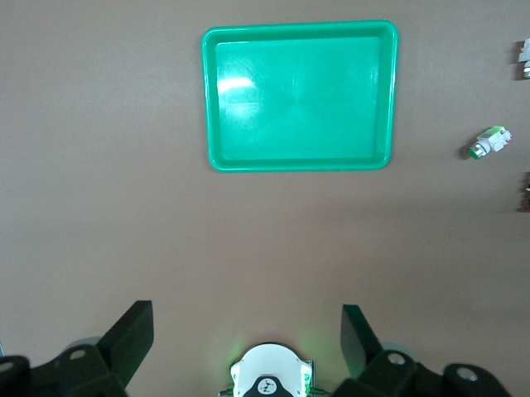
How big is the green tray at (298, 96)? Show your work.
True size ≈ 33.7 cm
Edge pixels: (205, 100), (394, 94)
Apparent size = sqrt((394 - 205)^2 + (100 - 94)^2) = 189 px
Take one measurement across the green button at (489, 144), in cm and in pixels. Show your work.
True size ≈ 4.1 cm
Edge pixels: (482, 132), (495, 152)
Apparent size = sqrt((495 - 482)^2 + (152 - 132)^2) = 24 px
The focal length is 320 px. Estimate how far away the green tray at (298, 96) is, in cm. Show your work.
Depth = focal length * true size / apparent size = 320 * 33.7 / 189 = 57.1 cm
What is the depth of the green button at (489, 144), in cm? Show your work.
Depth = focal length * true size / apparent size = 320 * 4.1 / 24 = 54.7 cm
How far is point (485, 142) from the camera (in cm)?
56.5
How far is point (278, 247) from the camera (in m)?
0.670
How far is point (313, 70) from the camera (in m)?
0.575
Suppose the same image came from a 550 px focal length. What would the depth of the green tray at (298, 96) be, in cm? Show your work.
Depth = focal length * true size / apparent size = 550 * 33.7 / 189 = 98.1 cm
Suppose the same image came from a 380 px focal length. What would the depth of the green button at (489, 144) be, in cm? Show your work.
Depth = focal length * true size / apparent size = 380 * 4.1 / 24 = 64.9 cm
